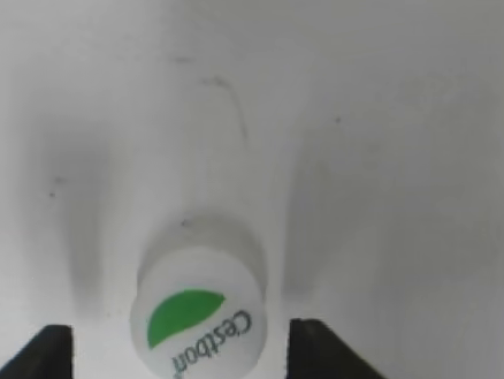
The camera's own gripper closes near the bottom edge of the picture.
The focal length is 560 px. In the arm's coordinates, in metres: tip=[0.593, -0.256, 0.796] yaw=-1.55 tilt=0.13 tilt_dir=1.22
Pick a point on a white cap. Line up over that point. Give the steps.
White cap: pixel (198, 318)
Going straight down, the gripper lands at: (182, 359)
Offset right in the picture ≈ 0.003 m
Offset up in the picture ≈ 0.011 m
Picture right, in the arm's axes = (cos(yaw), sin(yaw)) = (cos(-1.55), sin(-1.55)) = (0.021, -1.000)
Picture up, in the arm's axes = (-sin(yaw), cos(yaw)) = (1.000, 0.021)
Move = offset right * picture right + offset up * picture up = 0.003 * (0.021, -1.000) + 0.011 * (1.000, 0.021) = (0.011, -0.003) m
Target = tip + move = (0.593, -0.256) + (0.011, -0.003) = (0.604, -0.259) m
Length of the move = sqrt(0.011^2 + (-0.003)^2) = 0.011 m
Lined up before moving (within 0.02 m)? 0.011 < 0.02, so yes
